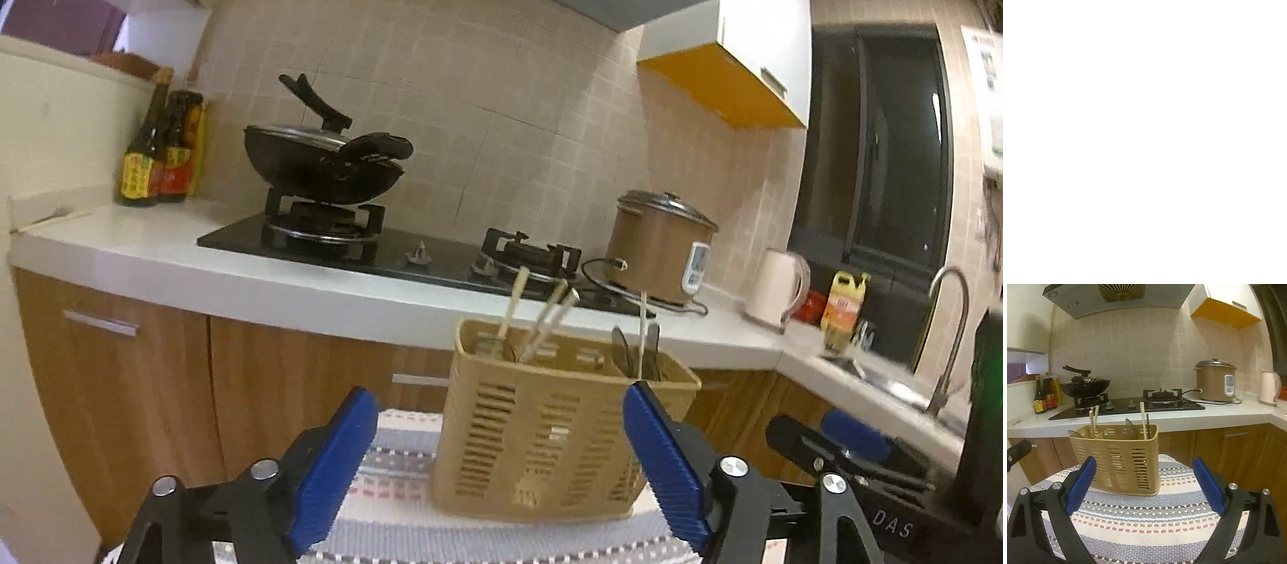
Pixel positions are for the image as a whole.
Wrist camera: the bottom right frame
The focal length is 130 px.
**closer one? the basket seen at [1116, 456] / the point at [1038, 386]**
basket seen at [1116, 456]

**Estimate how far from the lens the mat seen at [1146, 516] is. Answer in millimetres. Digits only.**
217

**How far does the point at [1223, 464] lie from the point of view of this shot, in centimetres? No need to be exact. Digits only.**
56

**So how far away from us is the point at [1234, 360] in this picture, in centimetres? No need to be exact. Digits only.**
93

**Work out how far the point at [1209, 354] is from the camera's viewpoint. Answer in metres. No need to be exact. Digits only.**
0.93

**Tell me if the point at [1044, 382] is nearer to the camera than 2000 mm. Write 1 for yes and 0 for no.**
1

